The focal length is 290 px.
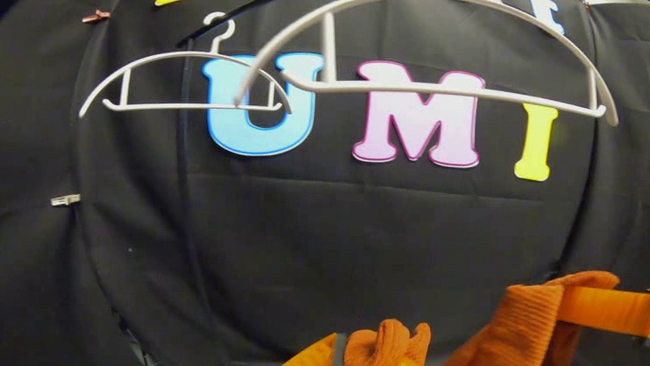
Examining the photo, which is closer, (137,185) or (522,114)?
(522,114)

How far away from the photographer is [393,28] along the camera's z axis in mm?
656

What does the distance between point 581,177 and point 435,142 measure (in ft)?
1.962

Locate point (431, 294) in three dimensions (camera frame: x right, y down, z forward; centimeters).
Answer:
(31.1, 37.2, 72.6)

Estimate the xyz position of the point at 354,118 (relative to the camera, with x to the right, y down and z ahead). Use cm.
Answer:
(7.0, -17.8, 66.3)

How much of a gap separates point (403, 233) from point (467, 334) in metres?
0.531

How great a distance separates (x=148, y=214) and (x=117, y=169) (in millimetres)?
203

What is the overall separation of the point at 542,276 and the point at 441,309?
43.7 centimetres

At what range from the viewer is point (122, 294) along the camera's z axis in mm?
784

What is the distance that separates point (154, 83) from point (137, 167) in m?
0.289

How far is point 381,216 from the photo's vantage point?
2.277ft

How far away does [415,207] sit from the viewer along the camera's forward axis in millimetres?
685

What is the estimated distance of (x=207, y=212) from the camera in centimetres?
72.6

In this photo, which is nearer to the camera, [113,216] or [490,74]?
[490,74]

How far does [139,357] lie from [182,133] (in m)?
1.134

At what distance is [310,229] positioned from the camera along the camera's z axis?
0.715 meters

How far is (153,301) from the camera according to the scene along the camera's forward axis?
2.701 feet

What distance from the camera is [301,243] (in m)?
0.724

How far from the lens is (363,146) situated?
675mm

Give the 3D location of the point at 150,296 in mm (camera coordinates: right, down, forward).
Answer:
(-666, 452, 819)
